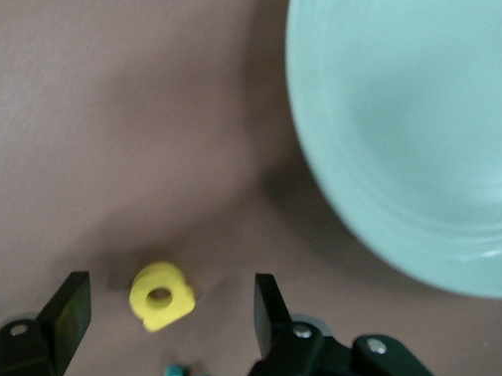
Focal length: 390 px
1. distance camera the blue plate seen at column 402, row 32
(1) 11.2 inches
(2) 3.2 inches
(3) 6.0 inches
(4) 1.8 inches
3
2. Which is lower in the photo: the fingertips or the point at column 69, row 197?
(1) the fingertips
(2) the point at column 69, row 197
1
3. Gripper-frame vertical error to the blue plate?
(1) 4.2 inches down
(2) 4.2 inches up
2
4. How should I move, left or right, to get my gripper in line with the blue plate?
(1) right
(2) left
1
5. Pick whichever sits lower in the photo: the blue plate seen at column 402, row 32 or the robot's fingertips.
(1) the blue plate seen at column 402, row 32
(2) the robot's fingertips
2
